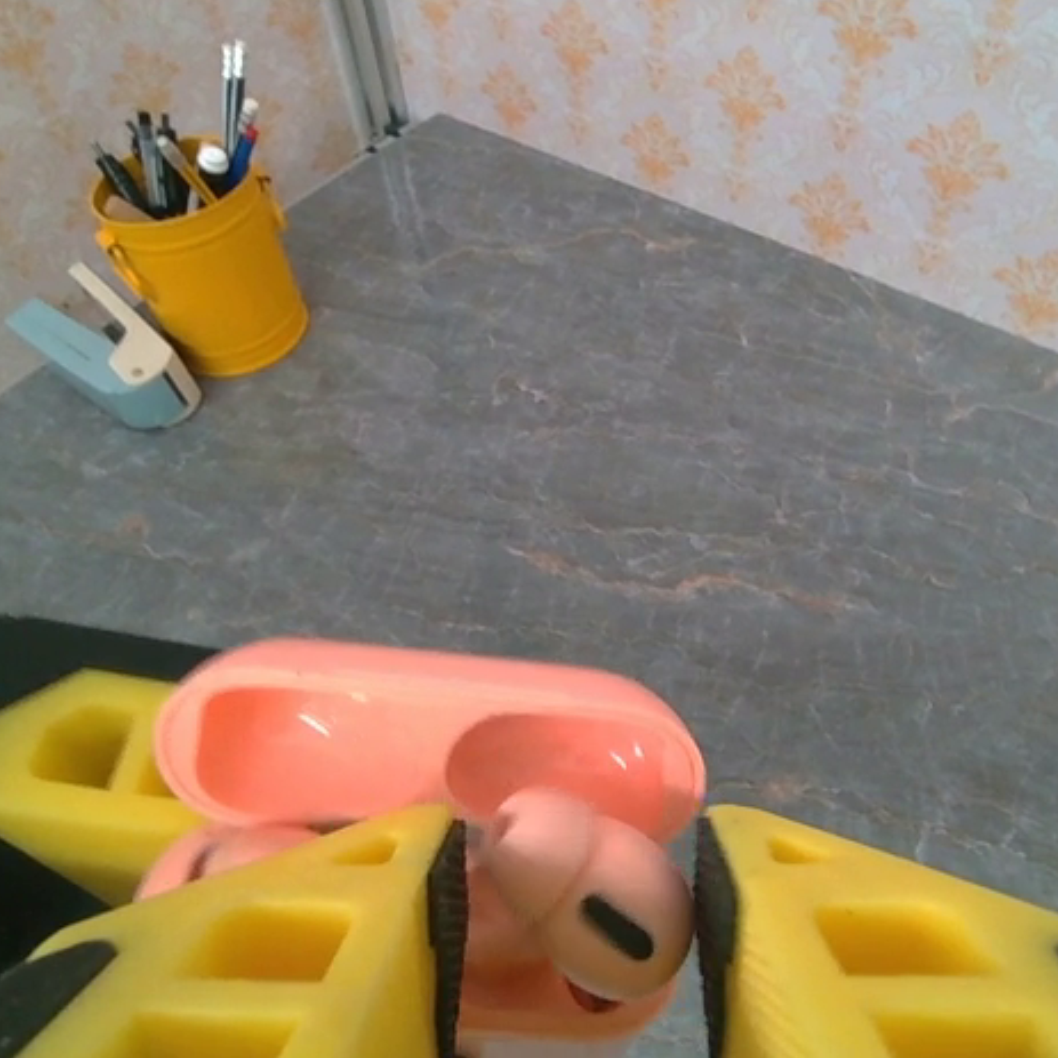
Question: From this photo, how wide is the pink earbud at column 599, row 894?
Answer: Around 15 mm.

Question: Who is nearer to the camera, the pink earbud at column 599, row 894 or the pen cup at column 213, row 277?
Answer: The pink earbud.

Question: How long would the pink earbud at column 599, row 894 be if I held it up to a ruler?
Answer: Around 24 mm.

